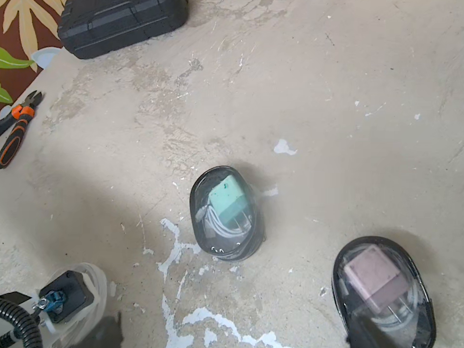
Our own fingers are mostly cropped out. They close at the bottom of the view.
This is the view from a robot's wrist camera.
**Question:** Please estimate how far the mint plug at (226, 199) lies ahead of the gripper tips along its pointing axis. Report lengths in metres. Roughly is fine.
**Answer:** 0.25 m ahead.

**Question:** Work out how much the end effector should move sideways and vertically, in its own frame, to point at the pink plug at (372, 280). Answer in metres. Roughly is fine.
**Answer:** Move the gripper 0.13 m right and 0.14 m down.

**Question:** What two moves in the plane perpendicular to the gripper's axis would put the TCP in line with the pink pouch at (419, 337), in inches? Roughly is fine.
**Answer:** It's 6 in right and 6 in down.

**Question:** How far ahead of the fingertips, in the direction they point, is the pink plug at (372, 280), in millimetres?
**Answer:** The pink plug at (372, 280) is 151 mm ahead.

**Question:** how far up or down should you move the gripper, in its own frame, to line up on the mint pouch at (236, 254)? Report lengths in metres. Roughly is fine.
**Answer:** The gripper should go 0.16 m down.

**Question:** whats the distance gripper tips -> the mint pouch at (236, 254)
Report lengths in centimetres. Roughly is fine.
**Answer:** My estimate: 26 cm.

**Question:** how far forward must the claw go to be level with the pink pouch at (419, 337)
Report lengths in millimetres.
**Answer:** 113 mm in the pointing direction.

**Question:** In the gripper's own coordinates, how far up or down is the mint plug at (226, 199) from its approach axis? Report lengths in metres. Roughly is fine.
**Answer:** In the end effector's frame, the vertical correction needed to align with the mint plug at (226, 199) is 0.13 m down.

